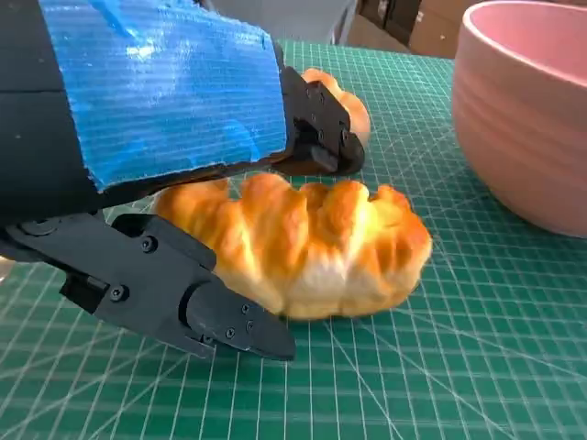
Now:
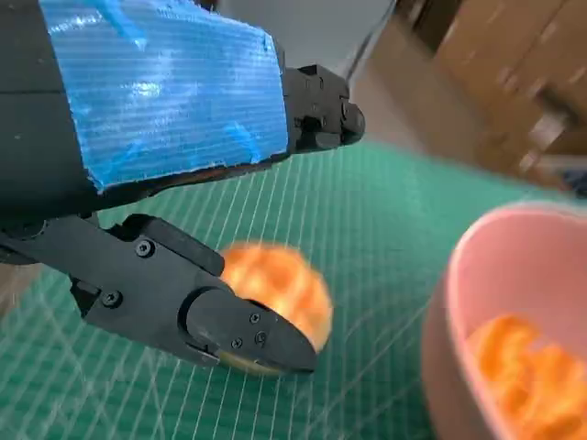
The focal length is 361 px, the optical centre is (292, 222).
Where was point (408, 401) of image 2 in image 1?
[449, 178]
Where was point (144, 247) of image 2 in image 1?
on the gripper
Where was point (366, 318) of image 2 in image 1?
[397, 135]
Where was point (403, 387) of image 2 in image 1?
[442, 171]
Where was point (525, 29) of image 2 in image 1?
out of view
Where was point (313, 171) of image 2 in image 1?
[323, 58]
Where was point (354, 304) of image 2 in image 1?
[384, 128]
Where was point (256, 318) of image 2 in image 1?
on the gripper
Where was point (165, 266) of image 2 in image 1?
on the gripper
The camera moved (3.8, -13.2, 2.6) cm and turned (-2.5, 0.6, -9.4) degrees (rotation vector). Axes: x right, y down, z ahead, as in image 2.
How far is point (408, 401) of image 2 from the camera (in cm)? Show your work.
In image 1: (449, 178)
Lens distortion: small
With the camera's turn undone = (449, 178) rotated by (2.5, -0.6, 9.4) degrees = (452, 188)
Disparity in y = 188 - 401 = -213 px
Pixels from centre = 188 - 222 = -34 px
Depth = (focal length * move down - pixels from centre * move ahead) / disparity = (361 * (-13.2) - (-34) * 2.6) / (-213) = (-4765.2 - (-88.4)) / (-213) = -4676.8 / (-213) = 22.0 cm
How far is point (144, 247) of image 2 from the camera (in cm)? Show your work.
In image 1: it moves with the camera, so can't triangulate
Depth ~ 8.2 cm
